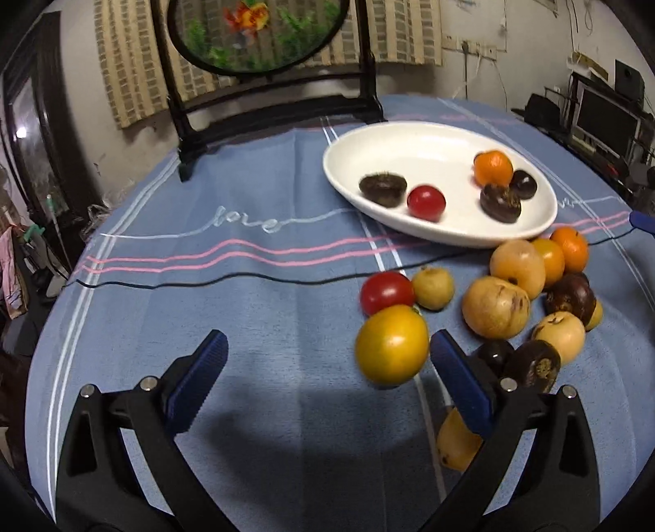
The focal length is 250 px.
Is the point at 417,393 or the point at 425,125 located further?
the point at 425,125

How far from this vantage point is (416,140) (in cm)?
30.5

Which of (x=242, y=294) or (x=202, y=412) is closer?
(x=202, y=412)

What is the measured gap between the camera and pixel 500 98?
87.1cm

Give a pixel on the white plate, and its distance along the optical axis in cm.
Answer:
(369, 156), 28.5 cm

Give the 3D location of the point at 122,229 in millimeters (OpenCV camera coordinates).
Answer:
(-258, -38, 239)

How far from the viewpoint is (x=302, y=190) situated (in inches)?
10.20

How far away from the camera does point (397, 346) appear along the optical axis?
104 millimetres

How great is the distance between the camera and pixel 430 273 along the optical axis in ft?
0.476

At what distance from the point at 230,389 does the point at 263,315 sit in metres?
0.052

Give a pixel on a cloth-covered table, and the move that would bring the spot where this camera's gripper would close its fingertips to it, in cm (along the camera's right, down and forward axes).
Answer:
(205, 287), offset (-9.3, -1.4, 4.5)

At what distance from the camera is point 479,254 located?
17.5 centimetres

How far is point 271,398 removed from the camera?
12.0 cm

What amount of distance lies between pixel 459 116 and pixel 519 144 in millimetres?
143

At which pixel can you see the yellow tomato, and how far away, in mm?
[392,345], 104 mm

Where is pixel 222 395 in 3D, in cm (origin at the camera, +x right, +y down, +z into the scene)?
(-6.1, 7.9, 12.1)

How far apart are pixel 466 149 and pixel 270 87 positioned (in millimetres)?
323

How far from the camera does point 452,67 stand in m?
0.793

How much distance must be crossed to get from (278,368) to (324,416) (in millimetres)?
38

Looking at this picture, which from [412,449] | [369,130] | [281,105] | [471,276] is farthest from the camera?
[281,105]
